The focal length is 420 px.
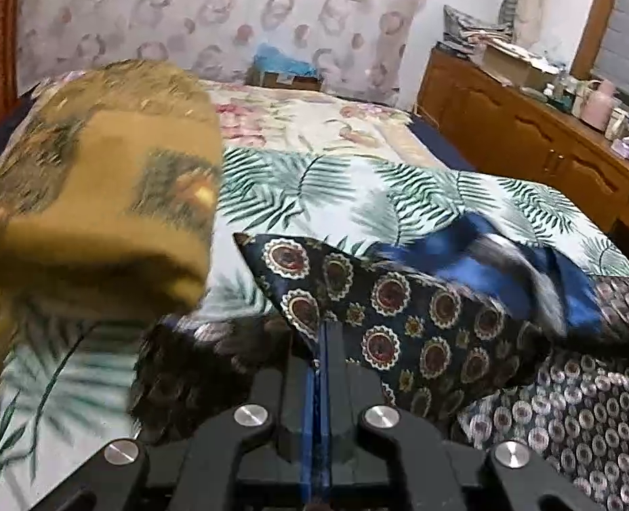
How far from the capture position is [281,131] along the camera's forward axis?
1.179m

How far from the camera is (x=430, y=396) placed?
155 mm

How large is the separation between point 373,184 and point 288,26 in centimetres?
188.2

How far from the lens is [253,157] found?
41.7cm

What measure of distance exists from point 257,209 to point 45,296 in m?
0.192

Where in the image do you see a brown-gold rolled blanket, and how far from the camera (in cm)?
(106,184), 24.7 cm

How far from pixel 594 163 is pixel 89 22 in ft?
7.856

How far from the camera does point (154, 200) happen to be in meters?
0.238

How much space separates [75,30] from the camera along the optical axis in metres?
1.651

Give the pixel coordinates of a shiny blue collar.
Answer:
(512,281)

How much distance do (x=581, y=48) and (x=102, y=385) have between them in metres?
2.373

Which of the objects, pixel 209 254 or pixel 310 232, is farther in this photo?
pixel 310 232

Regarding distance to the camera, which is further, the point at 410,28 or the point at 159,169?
the point at 410,28

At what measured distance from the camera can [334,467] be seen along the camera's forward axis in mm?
72

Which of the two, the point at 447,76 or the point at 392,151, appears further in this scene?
the point at 447,76

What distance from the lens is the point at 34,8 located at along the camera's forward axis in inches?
59.29

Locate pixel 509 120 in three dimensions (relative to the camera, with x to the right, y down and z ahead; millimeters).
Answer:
(903, -613, 1720)

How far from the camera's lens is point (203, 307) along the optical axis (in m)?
0.250

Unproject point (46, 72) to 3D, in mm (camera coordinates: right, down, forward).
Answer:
(-1434, -946, 1738)
